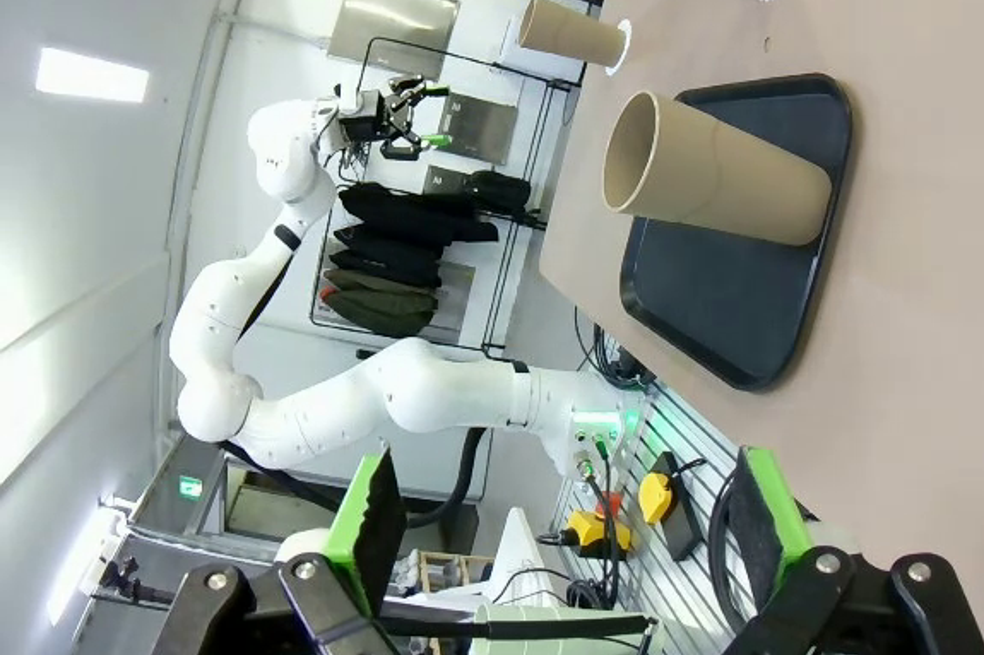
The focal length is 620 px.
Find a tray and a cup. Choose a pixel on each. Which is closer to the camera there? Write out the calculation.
Tray: at (724, 296), depth ≈ 55.3 cm
Cup: at (678, 165), depth ≈ 38.1 cm
Comparison: 38.1 < 55.3
Answer: cup
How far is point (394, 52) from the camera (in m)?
4.02
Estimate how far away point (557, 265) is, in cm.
104.0
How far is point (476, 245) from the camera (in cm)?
431.0
